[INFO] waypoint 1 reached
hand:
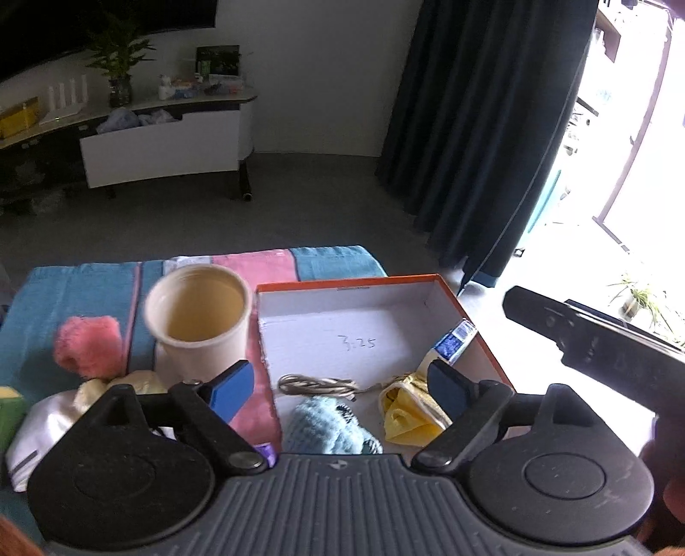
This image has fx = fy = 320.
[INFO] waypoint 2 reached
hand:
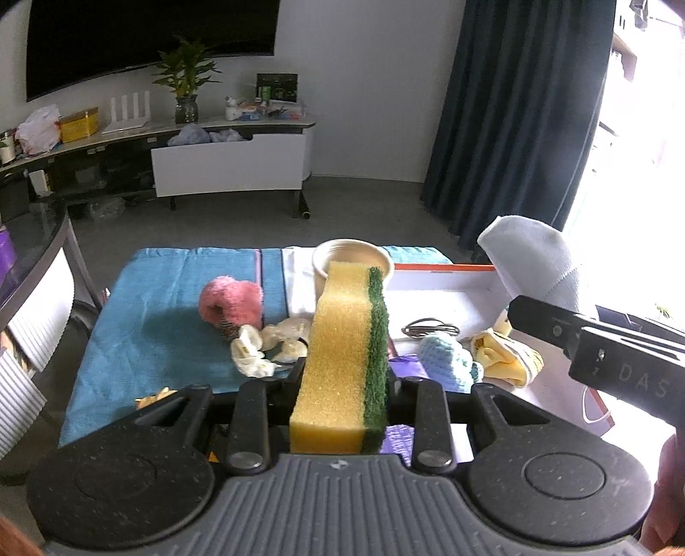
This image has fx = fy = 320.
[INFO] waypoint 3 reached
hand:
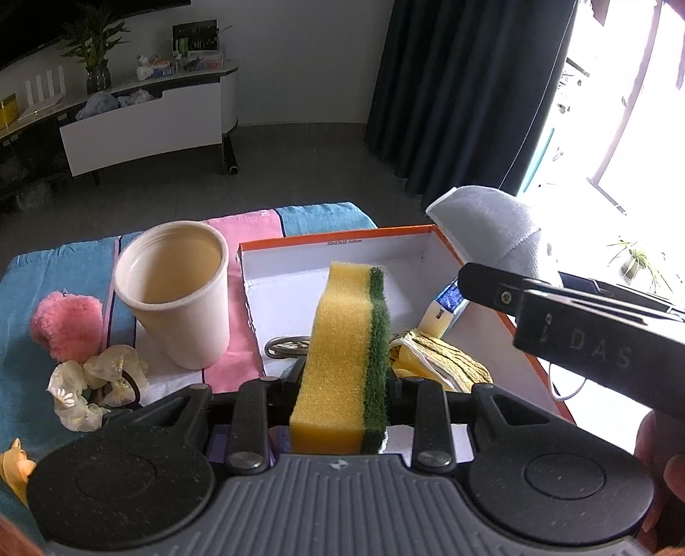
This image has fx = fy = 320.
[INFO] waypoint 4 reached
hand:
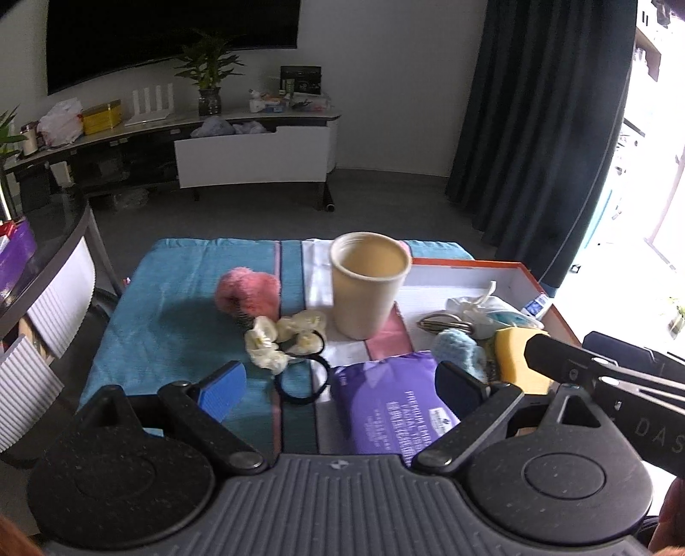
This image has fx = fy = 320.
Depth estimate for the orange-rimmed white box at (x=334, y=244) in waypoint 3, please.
About 334 millimeters.
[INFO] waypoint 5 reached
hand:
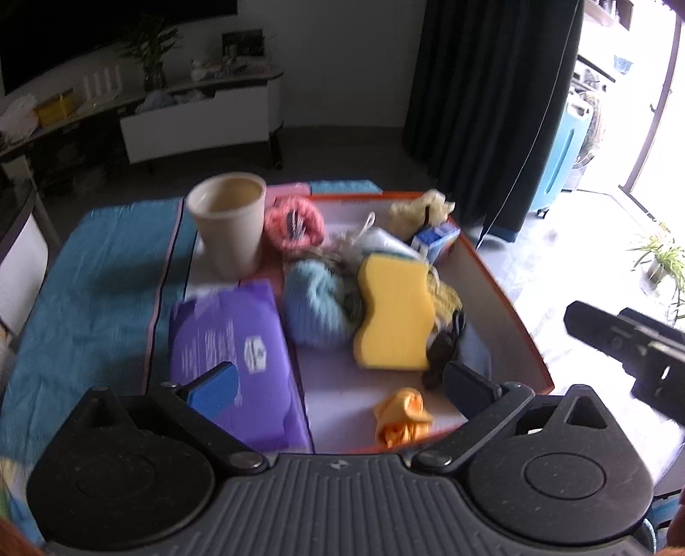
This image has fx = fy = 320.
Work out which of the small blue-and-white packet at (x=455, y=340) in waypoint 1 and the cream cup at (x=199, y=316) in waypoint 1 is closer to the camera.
The cream cup, it seems.
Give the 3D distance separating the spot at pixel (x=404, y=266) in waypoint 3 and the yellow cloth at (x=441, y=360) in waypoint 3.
~161 millimeters
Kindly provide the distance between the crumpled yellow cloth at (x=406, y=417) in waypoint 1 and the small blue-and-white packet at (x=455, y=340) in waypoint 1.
My estimate is 99 millimeters.
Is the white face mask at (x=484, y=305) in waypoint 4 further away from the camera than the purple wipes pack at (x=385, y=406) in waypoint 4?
yes
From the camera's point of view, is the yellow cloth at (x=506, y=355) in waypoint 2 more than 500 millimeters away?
no
